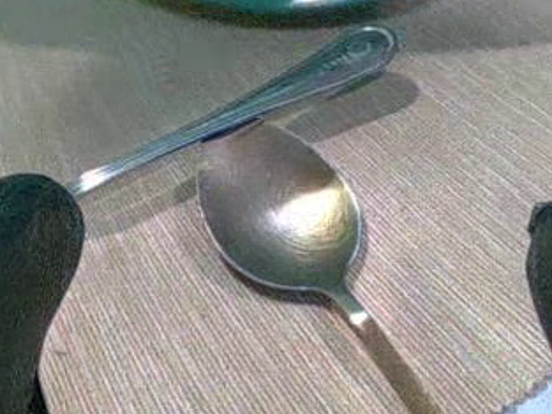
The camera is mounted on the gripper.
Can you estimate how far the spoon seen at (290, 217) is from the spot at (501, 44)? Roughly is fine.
4in
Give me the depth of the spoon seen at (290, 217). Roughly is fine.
7in
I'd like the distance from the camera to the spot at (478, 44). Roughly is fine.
9in
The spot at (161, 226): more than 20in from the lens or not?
no
